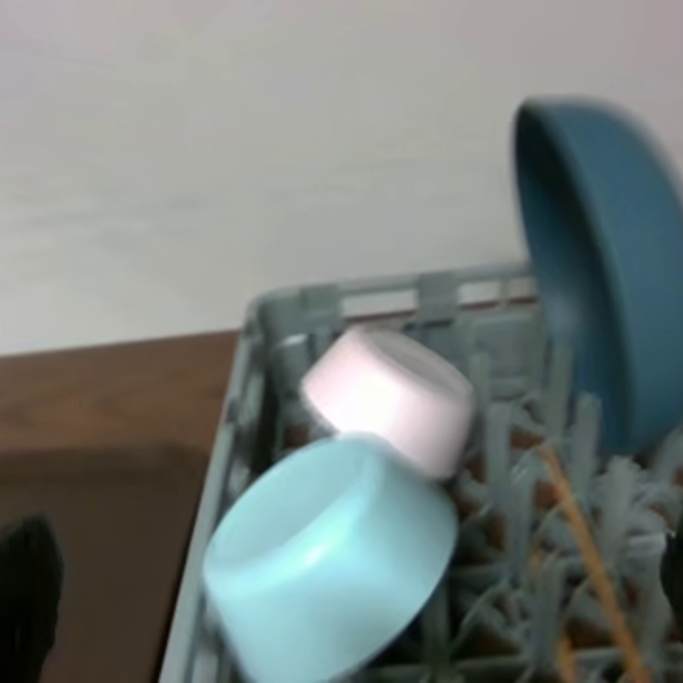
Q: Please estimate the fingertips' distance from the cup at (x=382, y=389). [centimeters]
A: approx. 26.5 cm
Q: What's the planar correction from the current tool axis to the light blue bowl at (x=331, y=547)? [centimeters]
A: left 0.9 cm and down 9.9 cm
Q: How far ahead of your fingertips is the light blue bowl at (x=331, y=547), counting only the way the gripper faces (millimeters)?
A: approx. 109 mm
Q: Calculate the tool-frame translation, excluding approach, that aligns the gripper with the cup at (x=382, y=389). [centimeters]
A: right 1.5 cm and down 10.5 cm
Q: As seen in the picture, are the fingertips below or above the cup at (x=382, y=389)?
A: below
